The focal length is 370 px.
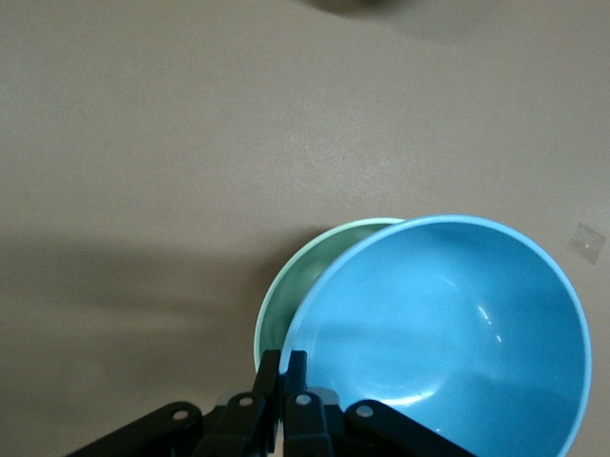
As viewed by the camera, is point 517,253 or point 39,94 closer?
point 517,253

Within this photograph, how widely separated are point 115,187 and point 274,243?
4.00 inches

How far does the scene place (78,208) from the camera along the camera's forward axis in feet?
0.713

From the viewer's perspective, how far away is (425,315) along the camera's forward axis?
17.2 cm

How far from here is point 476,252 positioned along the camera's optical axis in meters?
0.155

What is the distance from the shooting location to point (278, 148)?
0.234 metres

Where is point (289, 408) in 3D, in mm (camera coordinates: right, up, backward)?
(-6, -54, -112)

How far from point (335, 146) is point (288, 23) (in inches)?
3.20

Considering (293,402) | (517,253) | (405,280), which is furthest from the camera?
(405,280)

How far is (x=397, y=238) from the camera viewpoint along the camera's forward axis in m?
0.159

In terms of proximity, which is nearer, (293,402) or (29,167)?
(293,402)

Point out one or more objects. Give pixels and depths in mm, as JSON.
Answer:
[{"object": "blue bowl", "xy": [448, 333], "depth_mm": 171}, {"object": "green bowl", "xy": [297, 281], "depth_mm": 192}]

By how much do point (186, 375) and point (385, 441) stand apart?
176 millimetres

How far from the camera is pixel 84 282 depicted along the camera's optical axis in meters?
0.221

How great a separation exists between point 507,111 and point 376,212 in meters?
0.120

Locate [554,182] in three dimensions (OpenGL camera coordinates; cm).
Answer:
(18.2, 3.7, -27.1)

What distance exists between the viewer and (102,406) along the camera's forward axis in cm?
22.9

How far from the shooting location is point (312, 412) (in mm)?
109
